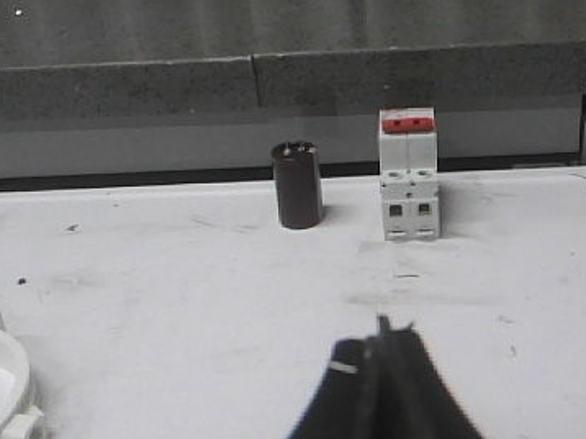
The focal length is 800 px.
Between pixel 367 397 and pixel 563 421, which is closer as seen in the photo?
pixel 367 397

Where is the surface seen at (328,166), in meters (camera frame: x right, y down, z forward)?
(0.026, -0.040, 0.603)

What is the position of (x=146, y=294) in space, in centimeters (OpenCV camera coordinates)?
(-8.6, 4.3, 48.9)

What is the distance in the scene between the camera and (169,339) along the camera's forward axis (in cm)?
44.5

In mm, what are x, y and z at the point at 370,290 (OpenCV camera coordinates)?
(44, 41, 461)

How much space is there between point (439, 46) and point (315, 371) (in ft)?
0.83

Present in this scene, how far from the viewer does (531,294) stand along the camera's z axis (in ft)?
1.44

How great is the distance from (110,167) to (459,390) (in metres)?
0.35

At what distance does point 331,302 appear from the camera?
0.46 meters

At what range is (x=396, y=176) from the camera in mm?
488

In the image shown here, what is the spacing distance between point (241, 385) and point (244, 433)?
0.03 m

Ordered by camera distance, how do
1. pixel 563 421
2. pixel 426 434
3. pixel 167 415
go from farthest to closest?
pixel 167 415 → pixel 563 421 → pixel 426 434

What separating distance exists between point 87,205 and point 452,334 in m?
0.30

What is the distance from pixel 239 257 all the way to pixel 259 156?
0.388 ft

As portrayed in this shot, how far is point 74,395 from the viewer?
41.6 centimetres

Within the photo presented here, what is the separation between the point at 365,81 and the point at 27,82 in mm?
239

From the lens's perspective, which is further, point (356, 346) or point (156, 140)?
point (156, 140)

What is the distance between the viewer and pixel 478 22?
1.925ft

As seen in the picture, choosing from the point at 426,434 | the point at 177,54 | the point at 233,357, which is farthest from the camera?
the point at 177,54

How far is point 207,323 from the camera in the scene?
1.491 feet

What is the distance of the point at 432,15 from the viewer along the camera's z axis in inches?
24.11

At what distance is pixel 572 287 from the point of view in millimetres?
439

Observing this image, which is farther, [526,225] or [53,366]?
[526,225]
